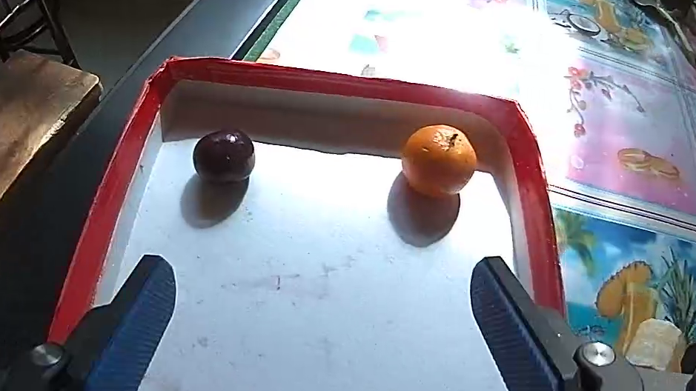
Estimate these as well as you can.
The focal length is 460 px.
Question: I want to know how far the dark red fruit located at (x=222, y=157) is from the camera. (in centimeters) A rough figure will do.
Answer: 21 centimeters

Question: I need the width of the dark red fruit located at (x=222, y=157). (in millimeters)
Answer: 30 millimeters

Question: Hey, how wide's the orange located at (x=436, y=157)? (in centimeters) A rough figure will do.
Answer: 4 centimeters

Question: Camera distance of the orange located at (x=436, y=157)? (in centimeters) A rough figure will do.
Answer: 21 centimeters

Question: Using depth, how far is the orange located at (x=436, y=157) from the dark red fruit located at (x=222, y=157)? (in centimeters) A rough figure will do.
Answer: 10 centimeters

